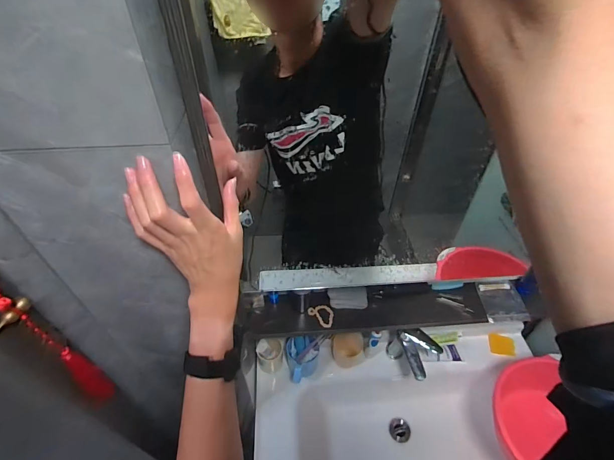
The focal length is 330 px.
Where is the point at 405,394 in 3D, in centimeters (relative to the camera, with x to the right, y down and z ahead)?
(28.2, 47.0, 93.5)

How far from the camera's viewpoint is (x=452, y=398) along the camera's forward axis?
91.2 cm

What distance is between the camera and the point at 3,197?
12.85 inches

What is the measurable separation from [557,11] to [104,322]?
573 mm

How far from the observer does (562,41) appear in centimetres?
13.2

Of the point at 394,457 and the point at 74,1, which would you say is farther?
the point at 394,457

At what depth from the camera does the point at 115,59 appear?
0.250 m

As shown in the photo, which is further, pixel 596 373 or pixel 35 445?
pixel 35 445

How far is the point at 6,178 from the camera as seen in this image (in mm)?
311

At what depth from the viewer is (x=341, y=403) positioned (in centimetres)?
92.2

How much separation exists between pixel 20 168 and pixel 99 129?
9.7 cm

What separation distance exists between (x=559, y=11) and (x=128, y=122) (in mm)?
294

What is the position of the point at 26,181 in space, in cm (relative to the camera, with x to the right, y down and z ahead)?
(-27.2, -4.8, 31.7)

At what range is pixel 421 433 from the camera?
0.914 meters

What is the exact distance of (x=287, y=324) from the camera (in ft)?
2.518

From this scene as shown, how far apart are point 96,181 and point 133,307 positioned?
0.756 feet

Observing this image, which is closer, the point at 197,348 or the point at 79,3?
the point at 79,3

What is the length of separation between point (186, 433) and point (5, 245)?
28.2 cm

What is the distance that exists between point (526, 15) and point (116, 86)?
276 millimetres

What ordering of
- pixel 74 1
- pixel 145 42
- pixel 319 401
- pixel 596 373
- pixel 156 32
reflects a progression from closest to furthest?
pixel 596 373 → pixel 74 1 → pixel 145 42 → pixel 156 32 → pixel 319 401

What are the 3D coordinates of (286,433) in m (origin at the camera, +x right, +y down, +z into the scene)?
(-0.054, 0.529, 0.849)

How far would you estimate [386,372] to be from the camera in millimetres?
941

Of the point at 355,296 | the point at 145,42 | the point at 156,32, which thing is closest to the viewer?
the point at 145,42
